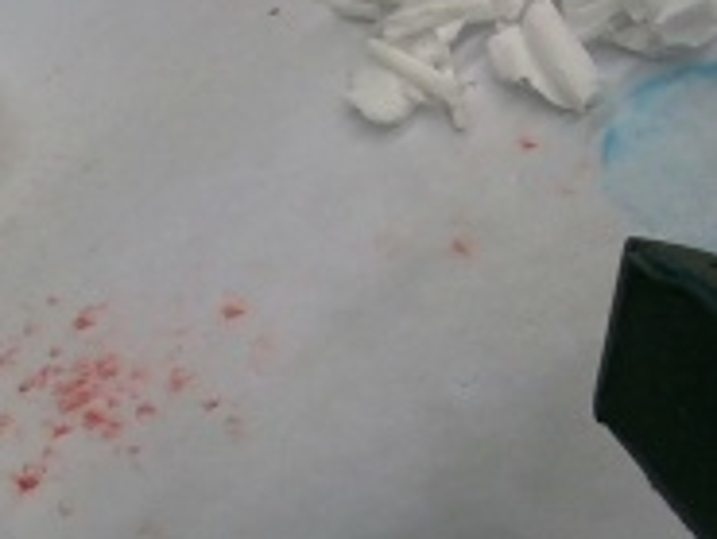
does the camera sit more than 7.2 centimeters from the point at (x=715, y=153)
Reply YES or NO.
YES
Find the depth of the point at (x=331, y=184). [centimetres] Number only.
18.2
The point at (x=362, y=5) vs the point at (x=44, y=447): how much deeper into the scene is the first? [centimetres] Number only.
6.5
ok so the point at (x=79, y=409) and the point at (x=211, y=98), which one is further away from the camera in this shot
point at (x=211, y=98)
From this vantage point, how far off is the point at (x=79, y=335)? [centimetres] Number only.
16.7
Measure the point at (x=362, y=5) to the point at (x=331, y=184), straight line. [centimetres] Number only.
5.9
